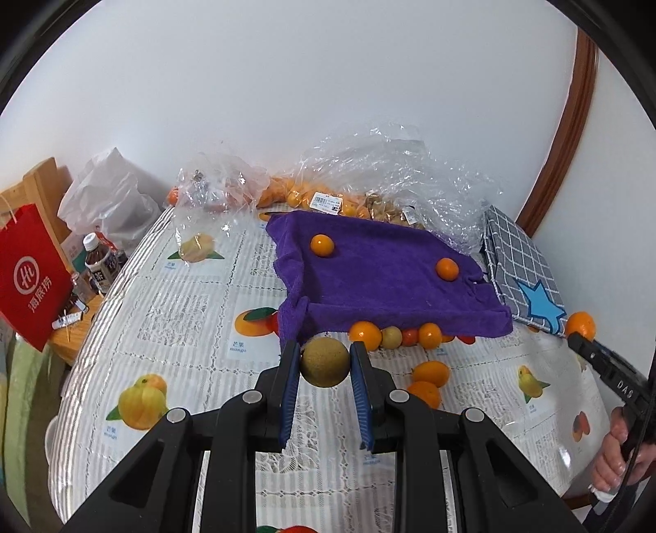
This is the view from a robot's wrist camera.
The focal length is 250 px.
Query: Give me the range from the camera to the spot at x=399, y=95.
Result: About 16.1 in
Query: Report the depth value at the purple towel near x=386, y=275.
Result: About 14.9 in
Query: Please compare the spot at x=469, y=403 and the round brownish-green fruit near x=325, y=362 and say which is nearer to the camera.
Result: The round brownish-green fruit near x=325, y=362
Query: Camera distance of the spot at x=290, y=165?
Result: About 19.6 in
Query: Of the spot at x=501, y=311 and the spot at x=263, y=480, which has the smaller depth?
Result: The spot at x=263, y=480
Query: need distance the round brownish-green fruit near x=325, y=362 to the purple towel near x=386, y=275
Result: About 11.6 in
